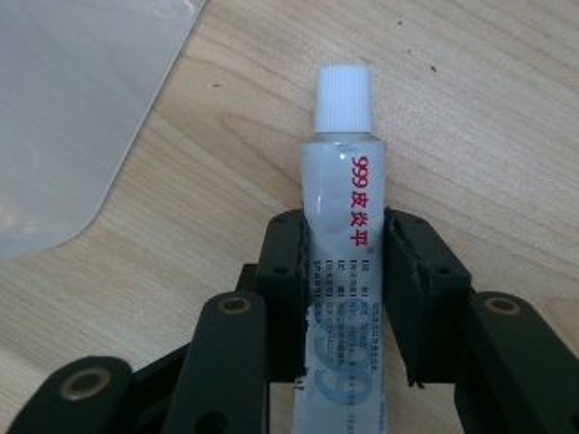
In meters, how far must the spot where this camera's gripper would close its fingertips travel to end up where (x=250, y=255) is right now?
0.029

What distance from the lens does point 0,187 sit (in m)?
0.126

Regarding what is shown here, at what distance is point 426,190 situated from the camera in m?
0.111

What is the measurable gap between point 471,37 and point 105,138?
0.109 metres

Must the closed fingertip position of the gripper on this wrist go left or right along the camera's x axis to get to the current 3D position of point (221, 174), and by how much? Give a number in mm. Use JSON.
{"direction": "left", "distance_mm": 35}

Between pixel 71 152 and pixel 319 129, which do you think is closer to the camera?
pixel 319 129

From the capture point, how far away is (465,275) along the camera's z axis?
0.228 ft

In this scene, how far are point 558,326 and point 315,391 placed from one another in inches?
2.99

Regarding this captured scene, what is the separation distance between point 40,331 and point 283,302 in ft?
0.326

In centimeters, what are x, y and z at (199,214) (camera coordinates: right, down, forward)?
(-2.7, -0.1, 12.0)

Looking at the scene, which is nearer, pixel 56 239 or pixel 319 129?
pixel 319 129

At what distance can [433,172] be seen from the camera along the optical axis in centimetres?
11.0

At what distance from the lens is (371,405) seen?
0.090 m

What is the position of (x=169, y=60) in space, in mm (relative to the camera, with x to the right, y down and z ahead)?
(-34, -45, 115)

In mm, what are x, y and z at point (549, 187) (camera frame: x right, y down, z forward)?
(74, -8, 107)

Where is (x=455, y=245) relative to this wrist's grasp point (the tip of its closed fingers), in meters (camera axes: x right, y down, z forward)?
(0.033, 0.002, 0.000)

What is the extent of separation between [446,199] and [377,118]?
0.031 meters

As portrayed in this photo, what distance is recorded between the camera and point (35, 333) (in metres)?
0.132

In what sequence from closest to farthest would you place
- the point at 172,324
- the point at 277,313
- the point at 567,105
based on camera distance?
the point at 277,313, the point at 567,105, the point at 172,324

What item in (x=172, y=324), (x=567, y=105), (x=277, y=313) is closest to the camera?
(x=277, y=313)

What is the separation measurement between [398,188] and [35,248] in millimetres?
114

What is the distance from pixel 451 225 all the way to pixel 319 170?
0.161ft

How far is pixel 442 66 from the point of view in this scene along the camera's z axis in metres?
0.106

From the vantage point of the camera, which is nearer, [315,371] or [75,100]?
[315,371]

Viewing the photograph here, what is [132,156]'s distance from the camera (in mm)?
121

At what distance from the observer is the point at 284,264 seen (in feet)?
0.249

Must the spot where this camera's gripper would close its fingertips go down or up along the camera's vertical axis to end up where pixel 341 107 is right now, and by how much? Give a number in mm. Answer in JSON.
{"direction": "up", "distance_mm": 30}
